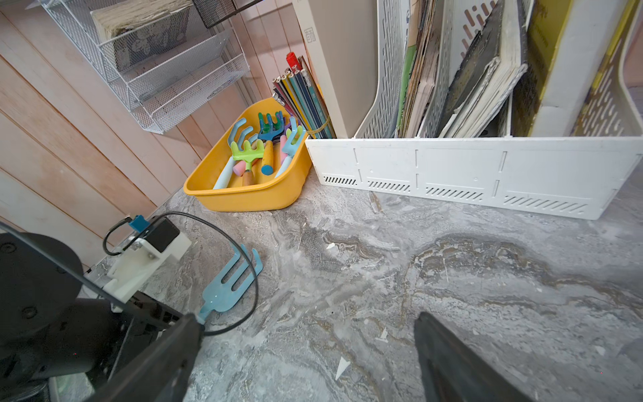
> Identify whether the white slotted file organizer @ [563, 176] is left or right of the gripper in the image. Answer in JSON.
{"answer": "right"}
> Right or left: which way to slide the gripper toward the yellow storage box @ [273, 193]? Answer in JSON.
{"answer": "left"}
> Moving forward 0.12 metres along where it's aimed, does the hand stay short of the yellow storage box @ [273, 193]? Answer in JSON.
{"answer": true}
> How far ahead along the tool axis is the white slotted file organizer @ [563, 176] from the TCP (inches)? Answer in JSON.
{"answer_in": 5.5}
